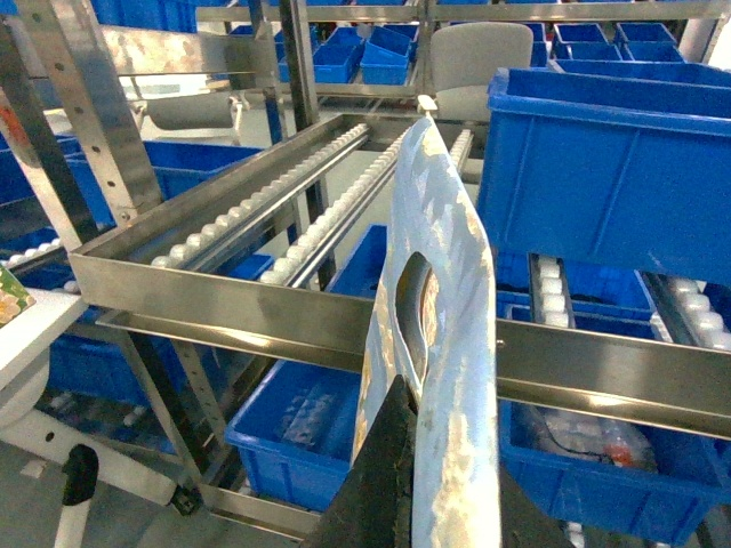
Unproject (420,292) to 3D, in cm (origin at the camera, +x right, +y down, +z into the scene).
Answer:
(1.0, 0.2, 10.2)

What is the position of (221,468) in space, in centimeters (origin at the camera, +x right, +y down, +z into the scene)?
(-31.2, 37.9, 92.7)

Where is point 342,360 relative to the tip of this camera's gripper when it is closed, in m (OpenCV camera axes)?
(-0.046, 0.066, 0.424)

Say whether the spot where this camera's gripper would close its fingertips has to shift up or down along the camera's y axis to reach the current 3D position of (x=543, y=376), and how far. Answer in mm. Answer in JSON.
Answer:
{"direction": "down", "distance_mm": 74}

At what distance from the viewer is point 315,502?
0.846m

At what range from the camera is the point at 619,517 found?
77.9 centimetres

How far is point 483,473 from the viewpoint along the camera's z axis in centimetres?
6.2

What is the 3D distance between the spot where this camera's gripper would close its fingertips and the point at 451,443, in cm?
3.5

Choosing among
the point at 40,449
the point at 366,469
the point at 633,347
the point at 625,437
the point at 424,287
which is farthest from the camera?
the point at 625,437

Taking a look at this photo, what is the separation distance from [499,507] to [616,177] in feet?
1.622

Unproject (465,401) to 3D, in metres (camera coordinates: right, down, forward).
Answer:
(0.014, 0.018, 0.068)

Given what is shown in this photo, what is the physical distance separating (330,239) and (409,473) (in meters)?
0.630

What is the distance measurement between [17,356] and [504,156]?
693 millimetres

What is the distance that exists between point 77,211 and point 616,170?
0.687 m

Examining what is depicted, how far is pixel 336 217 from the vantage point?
0.731 m

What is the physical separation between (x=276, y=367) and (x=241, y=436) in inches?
6.53

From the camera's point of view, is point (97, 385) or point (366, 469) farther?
point (97, 385)

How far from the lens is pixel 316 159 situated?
0.983m

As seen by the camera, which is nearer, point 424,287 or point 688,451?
point 424,287

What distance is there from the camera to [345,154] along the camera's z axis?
1.075 m

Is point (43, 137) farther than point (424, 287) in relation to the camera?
Yes

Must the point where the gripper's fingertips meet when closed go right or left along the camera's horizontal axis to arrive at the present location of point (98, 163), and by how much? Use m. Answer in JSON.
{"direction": "left", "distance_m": 0.367}

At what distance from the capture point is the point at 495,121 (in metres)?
0.485

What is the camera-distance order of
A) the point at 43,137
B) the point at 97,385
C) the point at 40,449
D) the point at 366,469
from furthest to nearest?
1. the point at 97,385
2. the point at 40,449
3. the point at 43,137
4. the point at 366,469

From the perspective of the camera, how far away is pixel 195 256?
61.5cm

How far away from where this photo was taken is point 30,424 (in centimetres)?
74.3

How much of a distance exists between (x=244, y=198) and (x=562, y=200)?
21.83 inches
